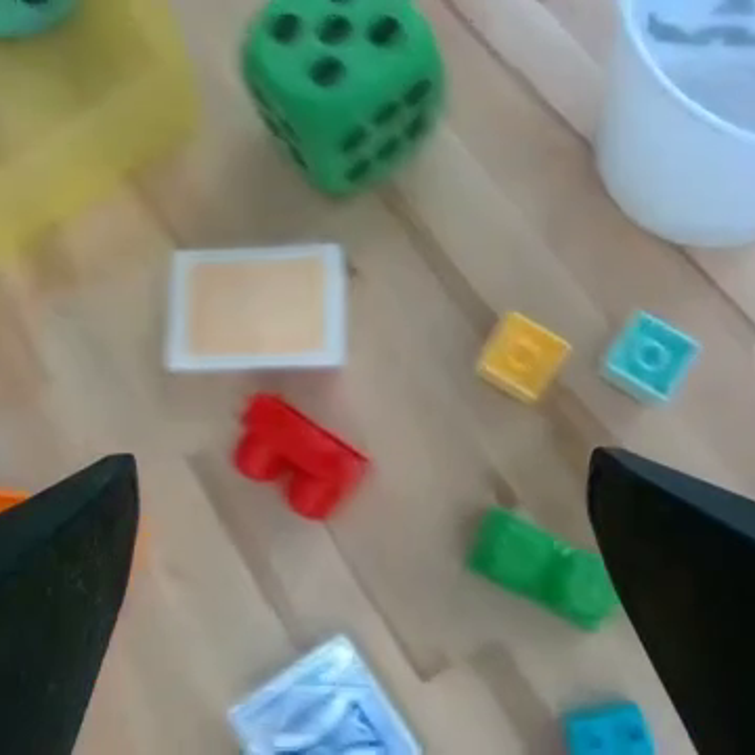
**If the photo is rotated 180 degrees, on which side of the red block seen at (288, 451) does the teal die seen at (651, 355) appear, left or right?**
left

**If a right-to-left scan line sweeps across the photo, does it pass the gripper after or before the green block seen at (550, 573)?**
after

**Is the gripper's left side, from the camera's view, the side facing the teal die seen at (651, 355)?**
no

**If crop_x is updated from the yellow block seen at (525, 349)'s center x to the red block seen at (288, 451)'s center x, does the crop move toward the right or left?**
left

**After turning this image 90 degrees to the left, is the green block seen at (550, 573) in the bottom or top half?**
top

